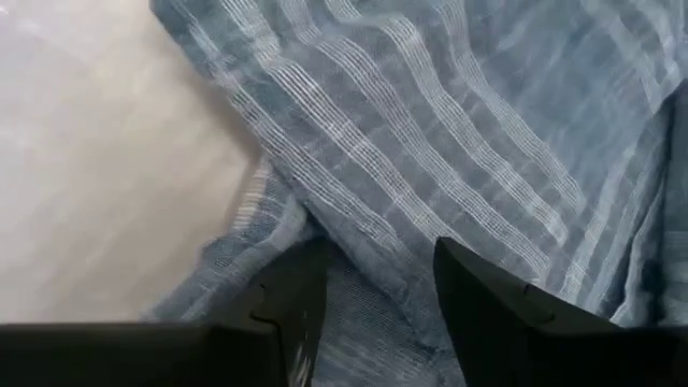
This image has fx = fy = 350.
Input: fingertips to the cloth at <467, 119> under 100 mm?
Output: Yes
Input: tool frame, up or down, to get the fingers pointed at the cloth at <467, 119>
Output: Up
